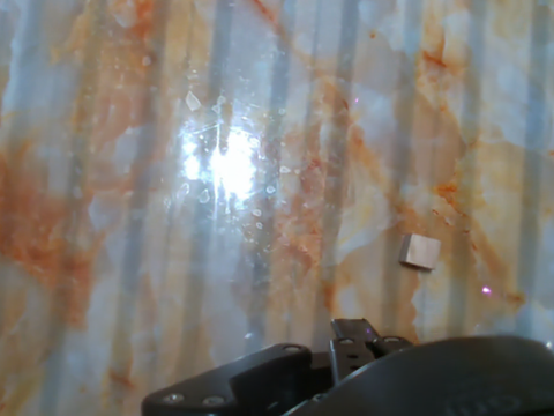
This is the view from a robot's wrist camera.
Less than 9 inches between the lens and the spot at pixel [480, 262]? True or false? false
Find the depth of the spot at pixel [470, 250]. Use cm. About 36.6 centimetres.
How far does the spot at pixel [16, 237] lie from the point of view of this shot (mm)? I'd say 361 millimetres.
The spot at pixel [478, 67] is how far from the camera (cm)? The camera is 37.6 centimetres from the spot at pixel [478, 67].
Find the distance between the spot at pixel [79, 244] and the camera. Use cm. It's 36.1 centimetres away.
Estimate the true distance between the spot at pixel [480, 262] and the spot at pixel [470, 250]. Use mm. approx 11 millimetres
